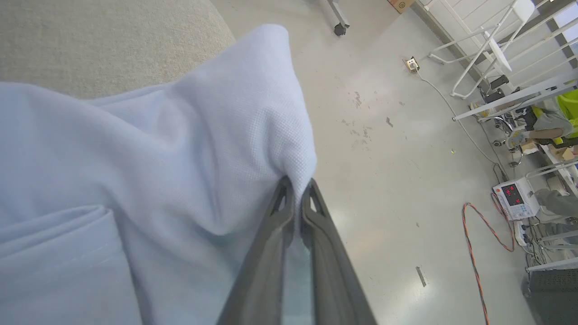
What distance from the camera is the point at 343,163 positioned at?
0.836 meters

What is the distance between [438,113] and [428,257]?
105.4 centimetres

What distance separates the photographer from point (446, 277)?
89.5 cm

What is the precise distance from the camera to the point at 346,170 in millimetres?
831

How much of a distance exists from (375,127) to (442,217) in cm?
53.3

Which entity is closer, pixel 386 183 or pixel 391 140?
pixel 386 183

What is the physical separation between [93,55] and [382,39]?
1713 mm

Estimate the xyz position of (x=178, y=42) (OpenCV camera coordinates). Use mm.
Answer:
(-108, -116, 213)

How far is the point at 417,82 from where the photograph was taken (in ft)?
4.919

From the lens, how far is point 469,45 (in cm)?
227.9

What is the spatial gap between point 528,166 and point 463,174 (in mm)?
1598

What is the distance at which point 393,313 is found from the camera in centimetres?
69.0

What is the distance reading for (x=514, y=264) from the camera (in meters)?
1.278

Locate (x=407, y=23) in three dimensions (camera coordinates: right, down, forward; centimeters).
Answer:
(103.5, -121.8, 192.1)

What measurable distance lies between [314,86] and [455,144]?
1132 mm

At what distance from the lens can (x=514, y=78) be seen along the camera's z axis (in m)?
2.422

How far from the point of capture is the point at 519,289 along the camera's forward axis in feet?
3.962

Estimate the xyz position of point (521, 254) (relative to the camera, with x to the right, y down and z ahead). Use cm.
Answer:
(152.9, 61.0, 139.4)

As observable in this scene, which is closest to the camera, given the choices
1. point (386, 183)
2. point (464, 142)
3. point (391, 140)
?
point (386, 183)

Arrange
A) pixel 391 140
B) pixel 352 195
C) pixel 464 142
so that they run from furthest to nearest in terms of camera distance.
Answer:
pixel 464 142 → pixel 391 140 → pixel 352 195

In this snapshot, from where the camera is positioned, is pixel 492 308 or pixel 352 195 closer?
pixel 352 195

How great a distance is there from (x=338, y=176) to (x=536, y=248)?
1.881 meters

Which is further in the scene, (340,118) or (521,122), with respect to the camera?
(521,122)
